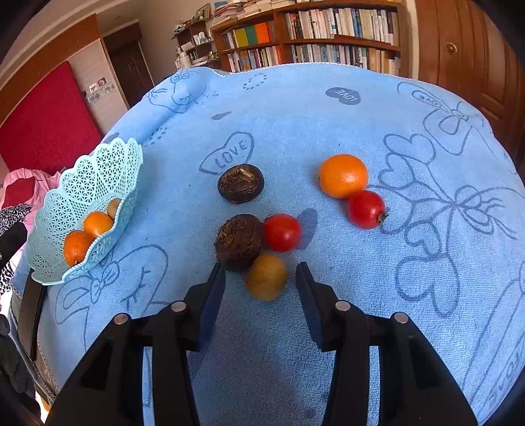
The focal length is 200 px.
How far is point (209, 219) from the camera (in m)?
0.173
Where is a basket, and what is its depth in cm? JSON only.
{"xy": [98, 173], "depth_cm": 23.2}
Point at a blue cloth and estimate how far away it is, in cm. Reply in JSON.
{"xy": [295, 124], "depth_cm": 23.9}
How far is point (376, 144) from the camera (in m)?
0.190
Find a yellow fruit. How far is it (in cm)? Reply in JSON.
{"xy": [266, 277], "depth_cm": 11.1}
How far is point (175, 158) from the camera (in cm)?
24.8
